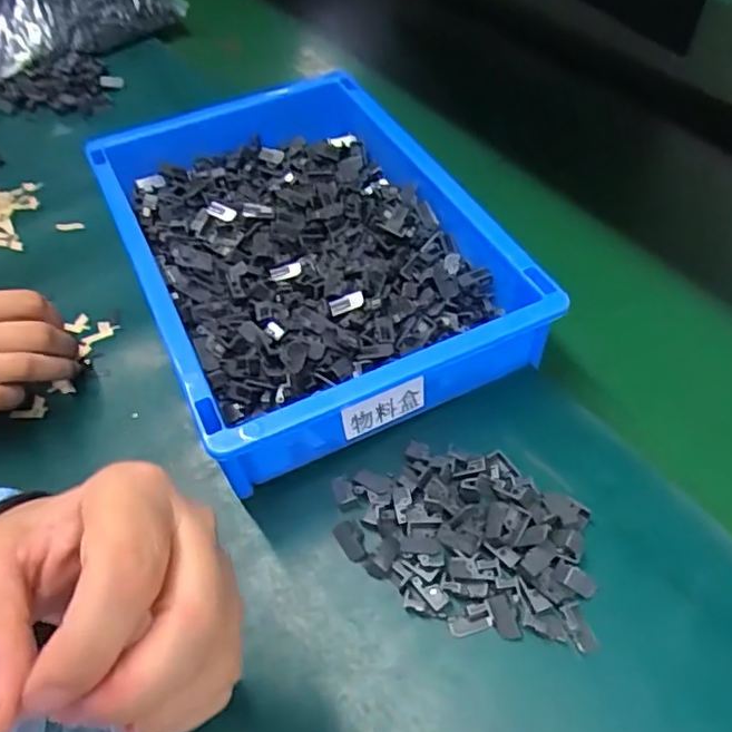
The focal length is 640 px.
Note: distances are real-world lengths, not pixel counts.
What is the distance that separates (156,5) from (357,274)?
0.54 meters

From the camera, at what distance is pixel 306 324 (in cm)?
38.6

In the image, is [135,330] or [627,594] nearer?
[627,594]

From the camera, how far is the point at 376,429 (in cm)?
36.9

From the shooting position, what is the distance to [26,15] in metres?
0.72

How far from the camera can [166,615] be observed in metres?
0.16

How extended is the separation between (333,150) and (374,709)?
0.40m

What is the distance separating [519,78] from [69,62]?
17.88 inches

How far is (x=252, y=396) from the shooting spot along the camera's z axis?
0.37m

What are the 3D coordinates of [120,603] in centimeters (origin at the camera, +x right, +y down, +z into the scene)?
(-5.9, 5.8, 15.4)

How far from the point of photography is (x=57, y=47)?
0.72m

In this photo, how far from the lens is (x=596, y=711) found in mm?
271

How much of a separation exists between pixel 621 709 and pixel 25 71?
0.78 meters

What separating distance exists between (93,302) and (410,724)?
38.4 centimetres

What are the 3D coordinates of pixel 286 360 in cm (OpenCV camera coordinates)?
(-4.4, -0.2, 36.5)

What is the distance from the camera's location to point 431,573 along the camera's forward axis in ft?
1.03

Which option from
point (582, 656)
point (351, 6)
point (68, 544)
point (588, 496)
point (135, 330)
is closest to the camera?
point (68, 544)

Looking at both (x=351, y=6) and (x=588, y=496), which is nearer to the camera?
(x=588, y=496)

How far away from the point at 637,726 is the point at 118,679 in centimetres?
22.8

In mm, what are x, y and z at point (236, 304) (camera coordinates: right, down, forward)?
(-80, -37, 411)

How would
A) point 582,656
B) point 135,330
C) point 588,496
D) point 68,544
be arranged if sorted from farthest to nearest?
point 135,330, point 588,496, point 582,656, point 68,544

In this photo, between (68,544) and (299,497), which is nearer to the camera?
(68,544)

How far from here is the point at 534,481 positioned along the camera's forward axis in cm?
33.8
